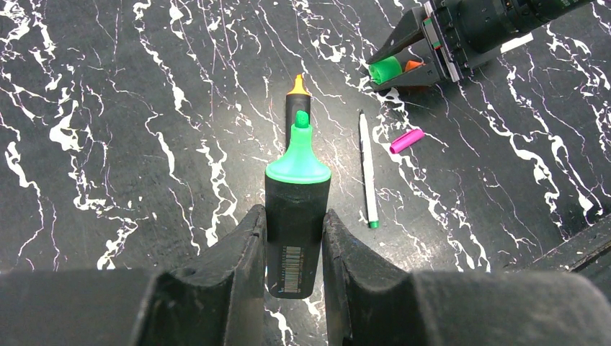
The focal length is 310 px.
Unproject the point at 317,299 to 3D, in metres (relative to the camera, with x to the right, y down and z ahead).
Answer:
(0.018, 0.125, 0.316)

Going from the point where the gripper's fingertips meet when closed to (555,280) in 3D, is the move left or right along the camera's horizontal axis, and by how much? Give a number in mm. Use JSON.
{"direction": "right", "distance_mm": 30}

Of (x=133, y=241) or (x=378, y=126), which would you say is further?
(x=378, y=126)

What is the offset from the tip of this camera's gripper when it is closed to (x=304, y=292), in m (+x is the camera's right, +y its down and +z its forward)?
(0.005, 0.042, 0.010)

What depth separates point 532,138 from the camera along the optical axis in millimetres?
375

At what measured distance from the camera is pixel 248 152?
34.2 centimetres

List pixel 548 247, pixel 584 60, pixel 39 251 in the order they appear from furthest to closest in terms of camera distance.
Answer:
pixel 584 60, pixel 548 247, pixel 39 251

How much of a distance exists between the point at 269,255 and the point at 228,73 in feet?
0.899

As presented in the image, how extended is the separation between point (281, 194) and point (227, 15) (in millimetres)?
332

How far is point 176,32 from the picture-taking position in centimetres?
36.6

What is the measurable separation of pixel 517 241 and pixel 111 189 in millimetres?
445

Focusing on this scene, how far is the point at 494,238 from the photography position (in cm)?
34.4

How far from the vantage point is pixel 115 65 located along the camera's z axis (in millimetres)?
351

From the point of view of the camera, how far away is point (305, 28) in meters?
0.382

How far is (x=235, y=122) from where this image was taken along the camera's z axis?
34.8cm

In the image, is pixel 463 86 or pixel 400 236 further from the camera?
pixel 463 86

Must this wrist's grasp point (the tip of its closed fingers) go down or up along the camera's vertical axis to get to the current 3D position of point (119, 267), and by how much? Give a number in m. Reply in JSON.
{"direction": "down", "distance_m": 0.073}

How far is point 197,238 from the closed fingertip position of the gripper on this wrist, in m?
0.203

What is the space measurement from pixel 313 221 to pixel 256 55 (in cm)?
29.0

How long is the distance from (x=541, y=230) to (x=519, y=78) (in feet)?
0.626

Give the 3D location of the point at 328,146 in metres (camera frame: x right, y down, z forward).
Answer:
(0.033, -0.033, 0.351)

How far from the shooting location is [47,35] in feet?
1.154

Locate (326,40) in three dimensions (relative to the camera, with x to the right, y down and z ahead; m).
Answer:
(0.033, -0.167, 0.381)

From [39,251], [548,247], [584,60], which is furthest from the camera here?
[584,60]

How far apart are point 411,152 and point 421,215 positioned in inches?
2.86

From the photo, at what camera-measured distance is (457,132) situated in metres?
0.368

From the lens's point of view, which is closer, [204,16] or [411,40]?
[411,40]
